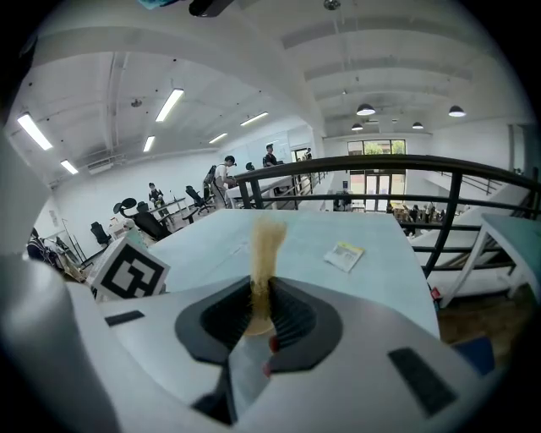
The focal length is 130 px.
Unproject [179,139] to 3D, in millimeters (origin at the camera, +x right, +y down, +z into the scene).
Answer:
(-3602, -3202, 4397)

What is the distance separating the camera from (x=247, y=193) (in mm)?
1133

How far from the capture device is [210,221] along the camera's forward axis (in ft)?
2.753

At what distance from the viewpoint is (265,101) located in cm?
364.2

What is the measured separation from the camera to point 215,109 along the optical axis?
3.481 meters

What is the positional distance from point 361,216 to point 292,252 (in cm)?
37.4

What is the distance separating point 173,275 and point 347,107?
694.5 centimetres

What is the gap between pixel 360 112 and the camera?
2.357 meters

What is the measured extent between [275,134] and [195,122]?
10.650 ft

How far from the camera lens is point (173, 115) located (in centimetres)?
286.8

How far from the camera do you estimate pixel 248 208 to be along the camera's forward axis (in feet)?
3.864

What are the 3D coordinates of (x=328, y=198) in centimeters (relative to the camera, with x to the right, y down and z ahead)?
(41.8, -10.6, 76.8)

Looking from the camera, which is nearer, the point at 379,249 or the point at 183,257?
the point at 379,249

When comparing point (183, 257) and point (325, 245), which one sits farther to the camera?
point (183, 257)

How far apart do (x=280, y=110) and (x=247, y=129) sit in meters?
1.765

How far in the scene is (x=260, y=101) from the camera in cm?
360.8

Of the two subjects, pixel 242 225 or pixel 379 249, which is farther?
pixel 242 225

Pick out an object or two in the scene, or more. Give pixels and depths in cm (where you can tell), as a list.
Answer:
- scrubber [265, 249]
- black railing [397, 164]
- small paper packet [343, 254]: 32.5 cm
